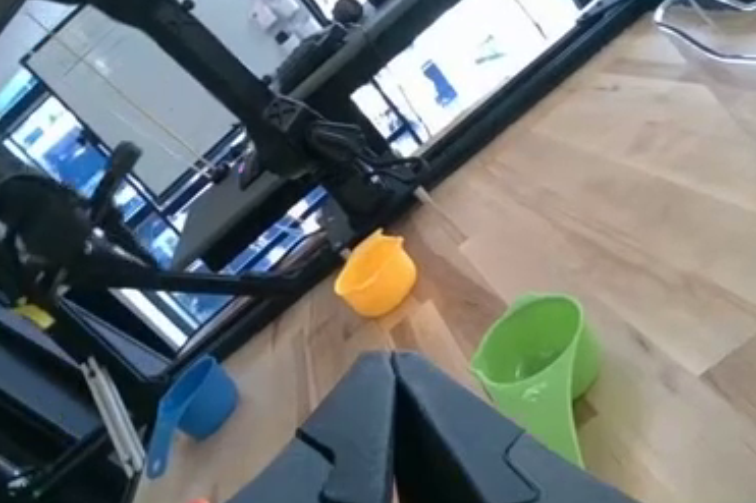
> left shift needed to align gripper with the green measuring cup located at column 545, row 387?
No.
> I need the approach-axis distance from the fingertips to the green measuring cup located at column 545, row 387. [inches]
7.3 inches.
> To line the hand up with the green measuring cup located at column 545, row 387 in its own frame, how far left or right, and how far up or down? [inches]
3.6 inches to the right, 4.5 inches down.
